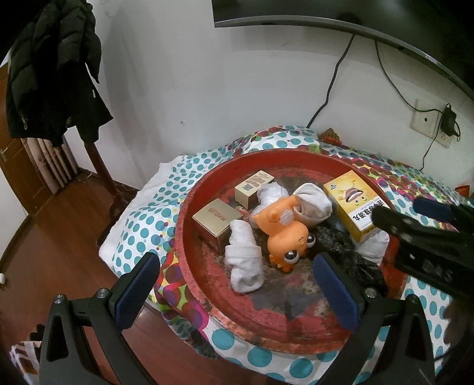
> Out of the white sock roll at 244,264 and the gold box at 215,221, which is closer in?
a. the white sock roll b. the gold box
a
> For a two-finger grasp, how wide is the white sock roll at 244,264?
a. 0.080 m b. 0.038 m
b
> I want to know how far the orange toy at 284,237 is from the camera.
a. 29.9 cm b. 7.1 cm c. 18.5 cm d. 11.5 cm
c
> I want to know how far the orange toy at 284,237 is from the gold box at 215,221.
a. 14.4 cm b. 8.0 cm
b
